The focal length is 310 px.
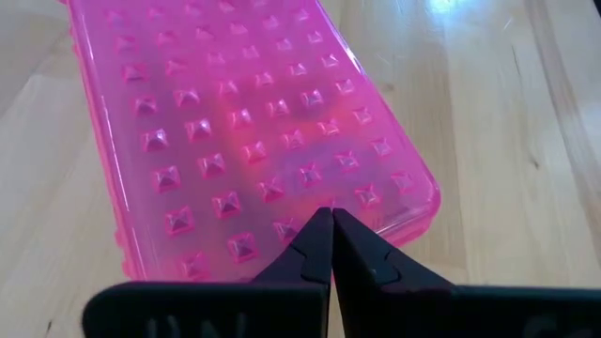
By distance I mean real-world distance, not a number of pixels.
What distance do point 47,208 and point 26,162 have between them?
2.7 centimetres

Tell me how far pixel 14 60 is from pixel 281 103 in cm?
15.2

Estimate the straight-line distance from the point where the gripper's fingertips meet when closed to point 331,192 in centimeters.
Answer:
2.9

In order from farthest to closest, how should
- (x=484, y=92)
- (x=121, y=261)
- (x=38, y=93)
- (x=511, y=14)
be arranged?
1. (x=511, y=14)
2. (x=484, y=92)
3. (x=38, y=93)
4. (x=121, y=261)

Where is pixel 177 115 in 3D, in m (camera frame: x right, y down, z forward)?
(-0.060, -0.027, 0.143)

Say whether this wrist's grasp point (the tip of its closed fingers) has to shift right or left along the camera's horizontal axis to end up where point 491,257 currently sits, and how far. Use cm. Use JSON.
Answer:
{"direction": "right", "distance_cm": 9.3}

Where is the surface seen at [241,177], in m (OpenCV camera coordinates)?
(-0.027, 0.002, 0.136)

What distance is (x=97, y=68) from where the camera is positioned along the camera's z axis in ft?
0.486

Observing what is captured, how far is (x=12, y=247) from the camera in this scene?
0.436 ft

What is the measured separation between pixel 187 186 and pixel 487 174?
0.172 m

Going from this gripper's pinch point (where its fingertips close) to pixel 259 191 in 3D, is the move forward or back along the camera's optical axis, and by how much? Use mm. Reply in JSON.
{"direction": "forward", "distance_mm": 25}

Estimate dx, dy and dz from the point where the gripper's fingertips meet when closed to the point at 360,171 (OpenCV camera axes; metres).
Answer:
(0.016, -0.020, 0.029)

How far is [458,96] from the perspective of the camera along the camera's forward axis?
0.674 ft

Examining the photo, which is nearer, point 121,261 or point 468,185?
point 121,261

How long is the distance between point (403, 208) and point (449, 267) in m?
0.053

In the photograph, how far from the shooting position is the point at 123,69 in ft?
0.493

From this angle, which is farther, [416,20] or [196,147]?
[416,20]

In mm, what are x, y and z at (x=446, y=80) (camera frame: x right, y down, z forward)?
(99, -64, 209)

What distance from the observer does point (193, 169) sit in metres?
0.137

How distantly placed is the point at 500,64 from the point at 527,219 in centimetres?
11.9

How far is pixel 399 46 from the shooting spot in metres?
0.216

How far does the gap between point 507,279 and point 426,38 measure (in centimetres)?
16.9

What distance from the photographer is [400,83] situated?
202 millimetres

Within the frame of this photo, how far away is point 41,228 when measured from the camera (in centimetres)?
13.7

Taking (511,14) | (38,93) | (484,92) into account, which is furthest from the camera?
(511,14)

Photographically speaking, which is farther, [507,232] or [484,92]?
[484,92]

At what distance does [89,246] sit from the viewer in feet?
0.452
